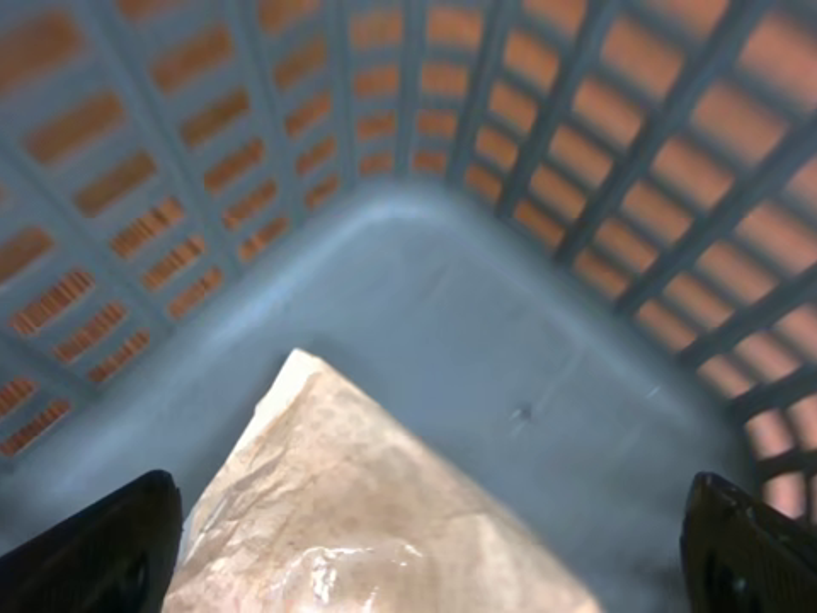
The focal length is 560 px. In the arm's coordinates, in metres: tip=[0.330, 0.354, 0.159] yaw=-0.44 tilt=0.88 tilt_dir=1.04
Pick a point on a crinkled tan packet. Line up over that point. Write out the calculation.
Crinkled tan packet: pixel (371, 494)
Spot straight below the gripper: (384, 530)
Offset right in the image ≈ -0.005 m
Offset up in the image ≈ 0.013 m
Image right, in the arm's axes = (cos(yaw), sin(yaw)) = (cos(-0.44), sin(-0.44)) = (0.905, -0.426)
Image up, in the arm's axes = (-sin(yaw), cos(yaw)) = (0.426, 0.905)
Move = offset right × image right + offset up × image up = -0.005 × (0.905, -0.426) + 0.013 × (0.426, 0.905) = (0.001, 0.014) m
Goal = tip + move = (0.330, 0.354) + (0.001, 0.014) = (0.331, 0.368) m
Length of the move = √(0.001² + 0.014²) = 0.014 m
Lined up already (within 0.02 m)? 0.014 < 0.02, so yes
